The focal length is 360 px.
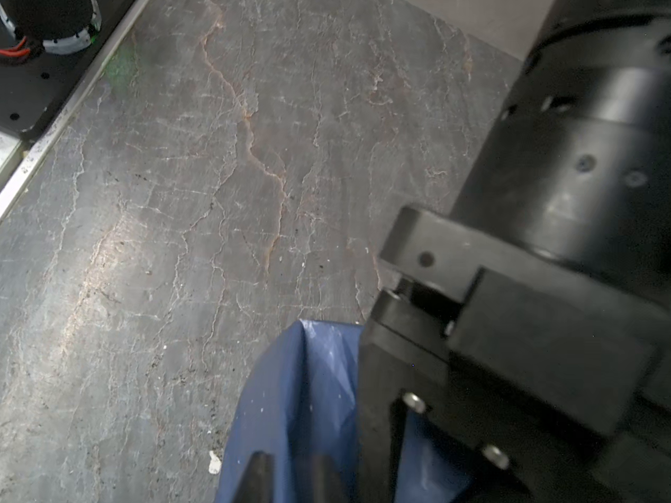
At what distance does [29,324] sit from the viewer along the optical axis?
20.7cm

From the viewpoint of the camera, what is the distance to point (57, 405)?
19.9cm

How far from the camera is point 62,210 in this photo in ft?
0.770

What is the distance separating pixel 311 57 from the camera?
1.170 ft

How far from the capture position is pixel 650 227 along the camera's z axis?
0.266 feet

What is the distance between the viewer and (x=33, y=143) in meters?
0.243

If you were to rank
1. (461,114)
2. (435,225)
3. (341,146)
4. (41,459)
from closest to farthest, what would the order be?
1. (435,225)
2. (41,459)
3. (341,146)
4. (461,114)

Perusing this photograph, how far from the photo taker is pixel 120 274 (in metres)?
0.235

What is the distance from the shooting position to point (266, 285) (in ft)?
0.880

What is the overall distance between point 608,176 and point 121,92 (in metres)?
0.323

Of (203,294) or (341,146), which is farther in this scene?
(341,146)

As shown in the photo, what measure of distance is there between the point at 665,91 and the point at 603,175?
0.062ft

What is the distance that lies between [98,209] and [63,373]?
0.356 feet

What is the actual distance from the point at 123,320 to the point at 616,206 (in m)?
0.255

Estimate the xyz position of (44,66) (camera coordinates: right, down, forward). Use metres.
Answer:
(-0.223, -0.132, 0.253)

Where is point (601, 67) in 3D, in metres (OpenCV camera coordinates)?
(0.057, -0.037, 0.087)

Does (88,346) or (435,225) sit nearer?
(435,225)

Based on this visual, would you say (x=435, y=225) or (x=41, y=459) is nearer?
(x=435, y=225)

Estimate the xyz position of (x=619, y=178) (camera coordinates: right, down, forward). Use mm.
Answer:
(58, -14, 82)

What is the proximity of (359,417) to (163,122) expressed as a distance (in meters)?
0.275

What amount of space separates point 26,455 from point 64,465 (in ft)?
0.072

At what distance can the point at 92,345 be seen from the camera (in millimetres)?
216

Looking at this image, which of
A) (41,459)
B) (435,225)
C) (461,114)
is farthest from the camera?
(461,114)
